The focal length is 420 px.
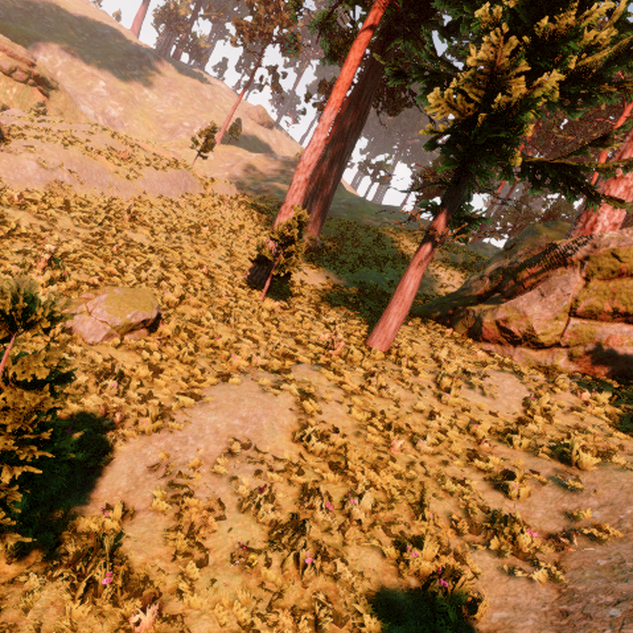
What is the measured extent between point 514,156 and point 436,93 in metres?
2.62

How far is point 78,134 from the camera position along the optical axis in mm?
23426

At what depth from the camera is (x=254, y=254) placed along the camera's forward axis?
63.8ft

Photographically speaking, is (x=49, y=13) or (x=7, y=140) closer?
(x=7, y=140)

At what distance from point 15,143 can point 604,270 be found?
2389 centimetres

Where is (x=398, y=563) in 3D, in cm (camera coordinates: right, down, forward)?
(107, 324, 589)

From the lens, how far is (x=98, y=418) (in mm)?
7248

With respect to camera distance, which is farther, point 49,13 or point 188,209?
point 49,13

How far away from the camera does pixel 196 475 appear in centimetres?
679

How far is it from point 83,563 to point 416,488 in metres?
4.80

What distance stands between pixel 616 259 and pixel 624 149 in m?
5.15

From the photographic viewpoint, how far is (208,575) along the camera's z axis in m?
5.34

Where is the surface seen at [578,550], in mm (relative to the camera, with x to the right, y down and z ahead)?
(3517, 3122, 6027)

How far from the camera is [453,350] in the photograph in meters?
14.4

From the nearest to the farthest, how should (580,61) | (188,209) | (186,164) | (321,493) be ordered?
(321,493) < (580,61) < (188,209) < (186,164)

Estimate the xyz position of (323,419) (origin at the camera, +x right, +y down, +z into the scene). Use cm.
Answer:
(11, 197, 841)

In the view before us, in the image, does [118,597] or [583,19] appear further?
[583,19]

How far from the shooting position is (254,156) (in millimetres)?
50009

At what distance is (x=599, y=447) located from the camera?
9.14 m

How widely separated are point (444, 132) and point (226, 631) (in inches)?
432

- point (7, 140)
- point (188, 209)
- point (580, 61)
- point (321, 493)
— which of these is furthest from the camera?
point (188, 209)

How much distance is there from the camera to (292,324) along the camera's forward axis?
13677mm

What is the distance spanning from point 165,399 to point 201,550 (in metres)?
3.28
